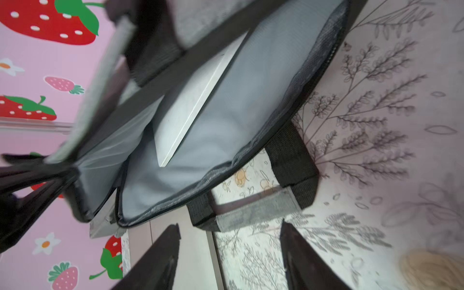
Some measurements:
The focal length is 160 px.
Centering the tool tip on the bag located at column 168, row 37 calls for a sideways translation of 2.7 cm left.
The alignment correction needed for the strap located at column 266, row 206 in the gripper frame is 3.5 cm right and 3.4 cm down.
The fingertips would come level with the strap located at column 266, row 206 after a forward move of 5.3 cm.
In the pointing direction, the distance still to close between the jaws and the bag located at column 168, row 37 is 2.0 cm.
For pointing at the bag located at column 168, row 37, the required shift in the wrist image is up.
